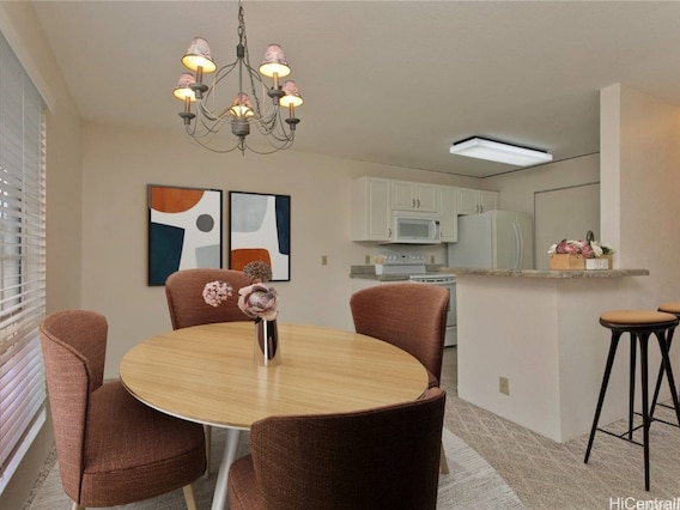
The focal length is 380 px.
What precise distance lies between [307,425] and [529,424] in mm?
2411

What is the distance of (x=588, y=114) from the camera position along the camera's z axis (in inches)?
126

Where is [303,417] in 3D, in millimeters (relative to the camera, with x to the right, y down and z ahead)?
(-60, 265, 618)

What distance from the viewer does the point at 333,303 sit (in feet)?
14.4

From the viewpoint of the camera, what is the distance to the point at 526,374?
8.31ft

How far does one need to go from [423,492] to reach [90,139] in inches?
146

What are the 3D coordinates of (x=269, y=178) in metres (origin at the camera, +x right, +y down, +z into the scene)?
(-0.75, -0.81, 4.01)

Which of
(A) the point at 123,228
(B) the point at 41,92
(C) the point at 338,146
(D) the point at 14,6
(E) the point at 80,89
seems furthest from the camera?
(C) the point at 338,146

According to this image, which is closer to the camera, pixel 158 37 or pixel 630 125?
pixel 158 37

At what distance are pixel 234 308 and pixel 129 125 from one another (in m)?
2.11

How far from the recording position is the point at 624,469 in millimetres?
2037

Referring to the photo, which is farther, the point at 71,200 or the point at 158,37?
the point at 71,200

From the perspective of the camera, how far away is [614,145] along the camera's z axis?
2.69m

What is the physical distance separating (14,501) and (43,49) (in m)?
2.16

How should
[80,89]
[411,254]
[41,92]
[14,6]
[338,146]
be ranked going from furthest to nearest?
[411,254] → [338,146] → [80,89] → [41,92] → [14,6]

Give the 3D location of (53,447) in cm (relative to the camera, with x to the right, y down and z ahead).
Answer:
(-169, 113, 217)

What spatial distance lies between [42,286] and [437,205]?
13.6 feet

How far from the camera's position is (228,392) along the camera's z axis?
3.48 ft

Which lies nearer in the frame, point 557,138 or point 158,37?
point 158,37

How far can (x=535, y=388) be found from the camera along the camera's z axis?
2477mm

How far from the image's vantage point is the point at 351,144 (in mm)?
3979

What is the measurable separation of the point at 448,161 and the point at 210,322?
11.7 ft

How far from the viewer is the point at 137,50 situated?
211 cm
